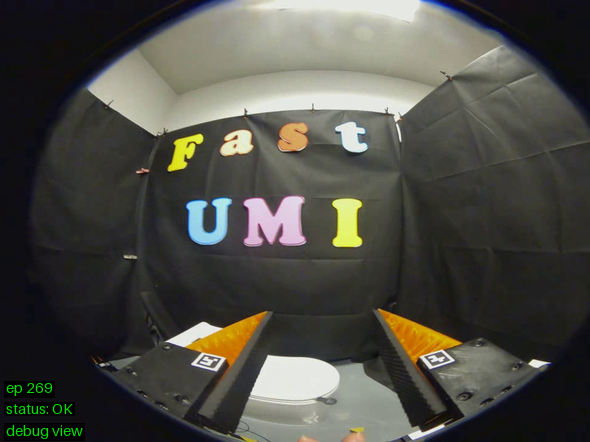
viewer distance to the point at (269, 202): 118 centimetres.
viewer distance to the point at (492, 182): 46 centimetres.
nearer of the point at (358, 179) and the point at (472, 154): The point at (472, 154).
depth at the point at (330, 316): 106 centimetres.
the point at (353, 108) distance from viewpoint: 128 centimetres.
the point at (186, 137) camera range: 131 centimetres.
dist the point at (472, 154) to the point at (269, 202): 113 centimetres.
